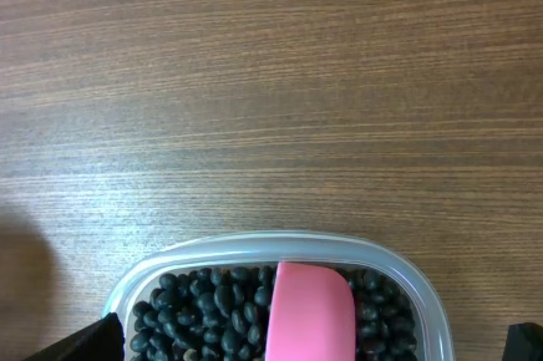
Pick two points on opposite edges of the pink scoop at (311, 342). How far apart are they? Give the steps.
Real size ≈ 3.4 cm
Edge pixels: (267, 338), (353, 347)
Size in pixels = √((353 - 267)² + (347 - 338)²) = 86 px
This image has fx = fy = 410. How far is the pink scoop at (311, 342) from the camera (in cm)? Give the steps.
Distance = focal length · real size / size in pixels = 410 · 3.4 / 86 = 16.2 cm
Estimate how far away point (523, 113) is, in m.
0.232
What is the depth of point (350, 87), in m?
0.257
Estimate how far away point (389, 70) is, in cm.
25.3
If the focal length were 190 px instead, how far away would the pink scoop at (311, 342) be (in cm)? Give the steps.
Distance = focal length · real size / size in pixels = 190 · 3.4 / 86 = 7.5 cm
